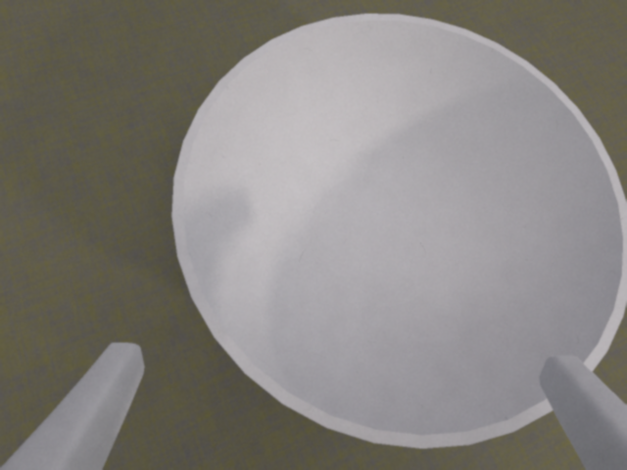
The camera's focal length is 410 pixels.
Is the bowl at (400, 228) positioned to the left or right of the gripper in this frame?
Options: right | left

right

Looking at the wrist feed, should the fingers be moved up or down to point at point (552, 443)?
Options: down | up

down

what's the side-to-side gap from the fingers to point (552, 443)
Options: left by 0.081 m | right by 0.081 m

right by 0.081 m

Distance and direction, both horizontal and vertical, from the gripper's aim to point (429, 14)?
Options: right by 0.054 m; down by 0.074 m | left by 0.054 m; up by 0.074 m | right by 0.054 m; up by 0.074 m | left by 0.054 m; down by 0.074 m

right by 0.054 m; up by 0.074 m

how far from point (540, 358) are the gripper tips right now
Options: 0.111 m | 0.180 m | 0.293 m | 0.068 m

0.068 m

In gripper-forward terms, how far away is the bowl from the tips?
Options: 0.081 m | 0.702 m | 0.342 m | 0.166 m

0.081 m

